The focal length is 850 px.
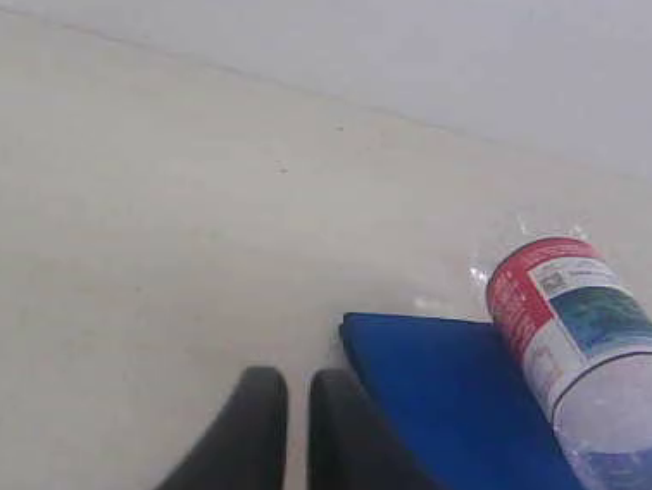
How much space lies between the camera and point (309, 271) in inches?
19.40

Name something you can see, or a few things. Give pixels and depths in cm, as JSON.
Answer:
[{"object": "bottle", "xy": [626, 416], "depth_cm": 32.5}, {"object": "binder", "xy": [471, 428], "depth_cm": 40.2}]

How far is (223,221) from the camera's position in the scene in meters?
0.512

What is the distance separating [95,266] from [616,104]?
47.5 cm

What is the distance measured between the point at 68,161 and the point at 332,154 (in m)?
0.198

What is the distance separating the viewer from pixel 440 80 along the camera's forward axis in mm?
711

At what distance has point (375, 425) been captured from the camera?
9.5 cm

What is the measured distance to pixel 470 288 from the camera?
528 millimetres

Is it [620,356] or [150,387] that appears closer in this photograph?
[620,356]

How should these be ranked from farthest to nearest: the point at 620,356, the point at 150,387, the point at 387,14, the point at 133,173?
the point at 387,14
the point at 133,173
the point at 150,387
the point at 620,356

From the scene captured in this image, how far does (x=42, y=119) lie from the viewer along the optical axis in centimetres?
55.3

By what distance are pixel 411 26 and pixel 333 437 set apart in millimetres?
628

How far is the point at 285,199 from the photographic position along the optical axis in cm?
55.5

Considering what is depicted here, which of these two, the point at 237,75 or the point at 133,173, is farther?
the point at 237,75

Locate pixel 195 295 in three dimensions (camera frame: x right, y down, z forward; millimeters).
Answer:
(-68, 27, 444)

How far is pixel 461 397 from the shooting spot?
0.418 meters

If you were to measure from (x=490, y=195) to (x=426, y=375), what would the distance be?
0.256 m

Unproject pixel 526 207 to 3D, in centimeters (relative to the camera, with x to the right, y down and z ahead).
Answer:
(15.3, -2.8, 64.9)
